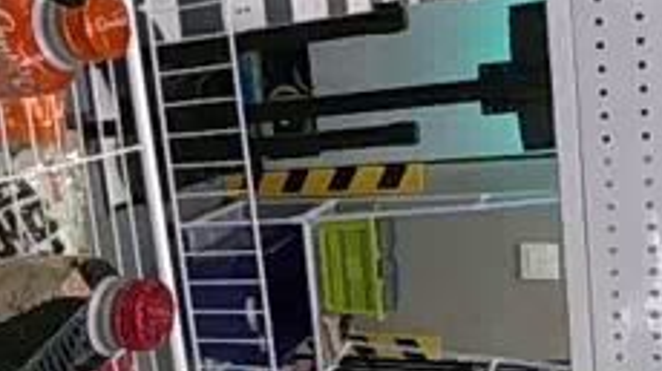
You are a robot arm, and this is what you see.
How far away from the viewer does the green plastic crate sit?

Relative to the camera, the green plastic crate sits at a depth of 196.6 centimetres.

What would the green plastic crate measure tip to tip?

End to end, the green plastic crate spans about 28.7 centimetres.

